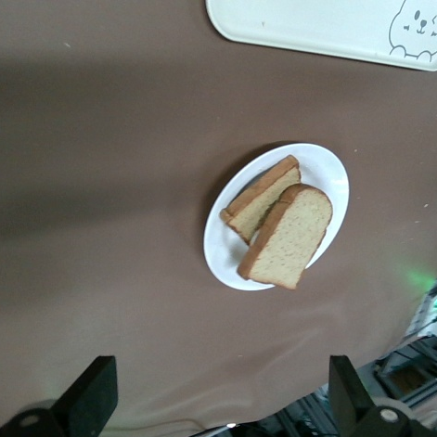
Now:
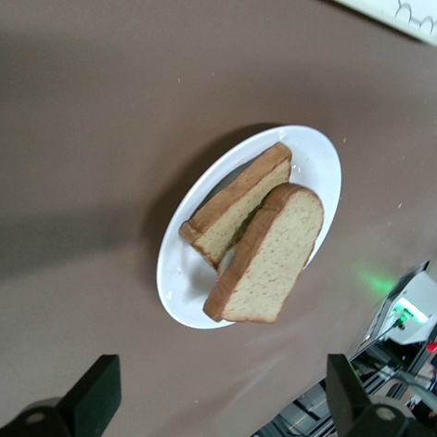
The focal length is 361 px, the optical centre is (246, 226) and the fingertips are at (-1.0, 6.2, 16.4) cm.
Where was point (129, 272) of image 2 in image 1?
[185, 240]
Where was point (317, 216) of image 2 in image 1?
[326, 209]
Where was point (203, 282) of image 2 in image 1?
[240, 255]
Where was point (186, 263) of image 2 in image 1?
[226, 239]
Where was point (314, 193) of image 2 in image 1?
[321, 191]
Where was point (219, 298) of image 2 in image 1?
[246, 263]
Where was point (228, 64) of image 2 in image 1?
[254, 104]
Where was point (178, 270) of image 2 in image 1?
[220, 243]
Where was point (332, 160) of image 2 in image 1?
[338, 167]
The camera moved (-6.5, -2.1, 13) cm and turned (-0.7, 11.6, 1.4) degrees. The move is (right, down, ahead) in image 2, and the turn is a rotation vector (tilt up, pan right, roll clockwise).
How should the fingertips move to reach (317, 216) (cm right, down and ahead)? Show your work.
Same point in image 1: (326, 209)
Lens distortion: small
Corrected for the turn = (326, 209) rotated by (0.7, -11.6, -1.4) degrees = (251, 204)
Disparity in x = 251 − 317 = -66 px
Pixels from centre = 251 − 246 = 5 px
Depth = (focal length × move right − pixels from centre × move ahead) / disparity = (361 × (-6.5) − 5 × 13) / (-66) = (-2346.5 − 65) / (-66) = -2411.5 / (-66) = 36.5 cm
Right of the camera = (x − centre x) × depth / focal length = (317 − 246) × 36.5 / 361 = 7.2 cm
Down from the camera = (y − centre y) × depth / focal length = (216 − 226) × 36.5 / 361 = -1.0 cm
From the fingertips = (right, down, depth) − fingertips = (7.2, -1.0, 36.5) − (-1.0, 6.2, 16.4) = (8.2, -7.2, 20.1) cm
Between the fingers? no
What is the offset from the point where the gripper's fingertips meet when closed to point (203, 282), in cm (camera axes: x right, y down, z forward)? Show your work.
Same point in image 1: (240, 255)
Lens distortion: small
Corrected for the turn = (240, 255) rotated by (0.7, -11.6, -1.4) degrees = (166, 252)
Disparity in x = 166 − 203 = -37 px
Pixels from centre = 166 − 246 = -80 px
Depth = (focal length × move right − pixels from centre × move ahead) / disparity = (361 × (-6.5) − (-80) × 13) / (-37) = (-2346.5 − (-1040)) / (-37) = -1306.5 / (-37) = 35.3 cm
Right of the camera = (x − centre x) × depth / focal length = (203 − 246) × 35.3 / 361 = -4.2 cm
Down from the camera = (y − centre y) × depth / focal length = (282 − 226) × 35.3 / 361 = 5.5 cm
From the fingertips = (right, down, depth) − fingertips = (-4.2, 5.5, 35.3) − (-1.0, 6.2, 16.4) = (-3.2, -0.7, 18.9) cm
Between the fingers? no
